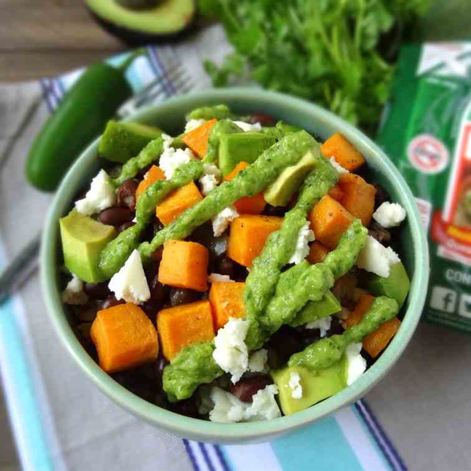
Input: Range to pixel (x=243, y=184)?
Output: It's roughly 31.0 centimeters from the lens.
Input: Tell me the distance from the camera to the black bean at (x=250, y=386).
Output: Roughly 30.7 centimeters.
Input: The crumbled white cheese at (x=244, y=409) — depth?
Output: Its depth is about 30.9 centimeters.
Input: Is pixel (x=0, y=288) or is the avocado chunk at (x=84, y=244) the farther one from the camera?
Output: Pixel (x=0, y=288) is the more distant one.
